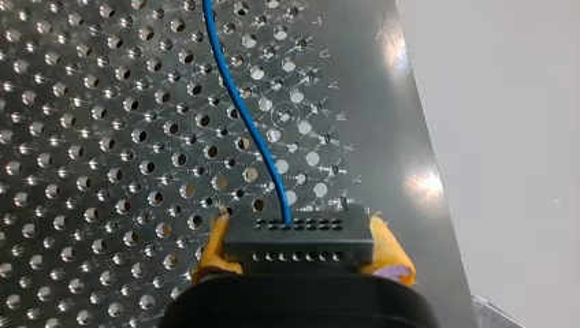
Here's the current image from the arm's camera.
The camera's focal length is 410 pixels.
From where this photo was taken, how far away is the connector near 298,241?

10.8 centimeters

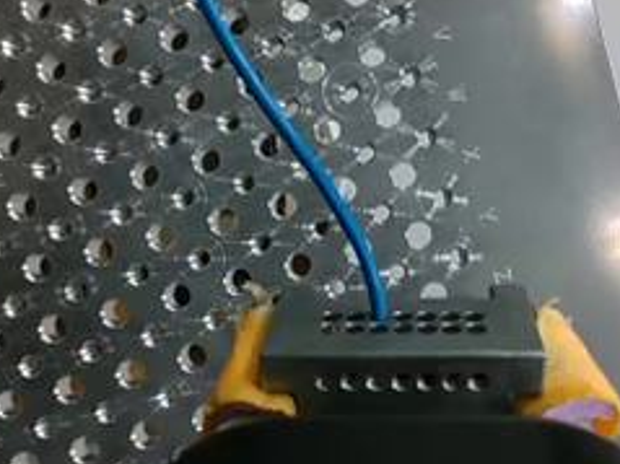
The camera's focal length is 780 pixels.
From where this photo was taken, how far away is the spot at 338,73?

24.9 centimeters

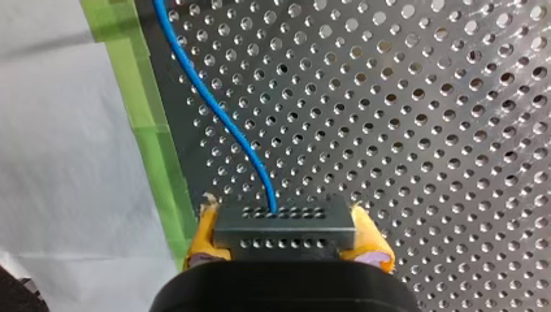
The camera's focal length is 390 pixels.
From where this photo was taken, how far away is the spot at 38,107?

40.5 centimeters

